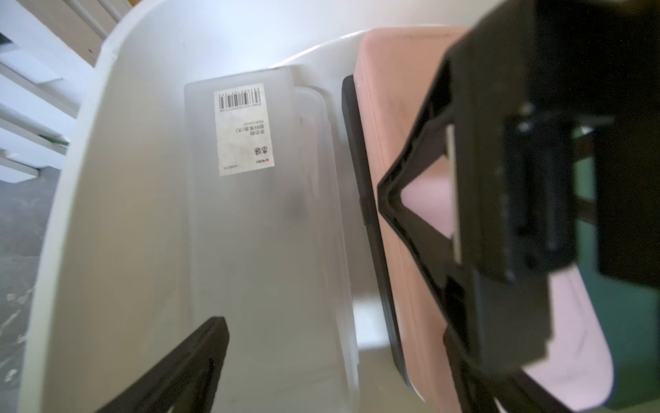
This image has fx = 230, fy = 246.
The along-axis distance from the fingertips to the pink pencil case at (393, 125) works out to 2.7 in.
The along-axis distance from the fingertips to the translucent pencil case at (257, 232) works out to 1.6 in.
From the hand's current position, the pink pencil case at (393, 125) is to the right.
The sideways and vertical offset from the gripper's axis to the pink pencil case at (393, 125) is 1.3 in right and 2.6 in up.
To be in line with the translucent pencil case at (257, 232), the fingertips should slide 1.6 in left.
